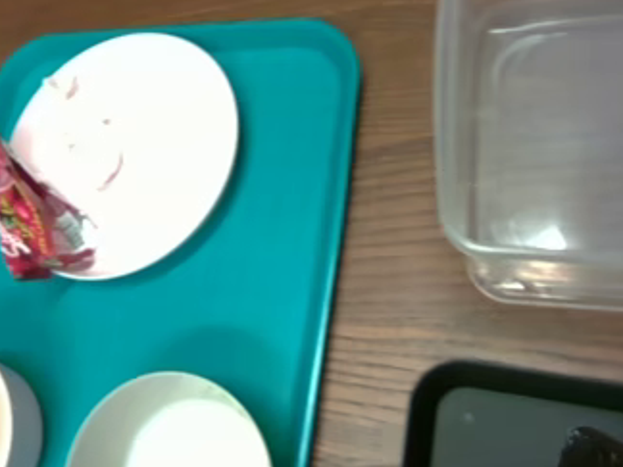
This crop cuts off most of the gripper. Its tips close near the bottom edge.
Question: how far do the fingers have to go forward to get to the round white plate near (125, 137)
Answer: About 37.0 centimetres

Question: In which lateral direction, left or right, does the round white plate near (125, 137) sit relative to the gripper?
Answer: Left

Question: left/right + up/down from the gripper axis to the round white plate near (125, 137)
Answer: Left 9.6 centimetres, down 5.6 centimetres

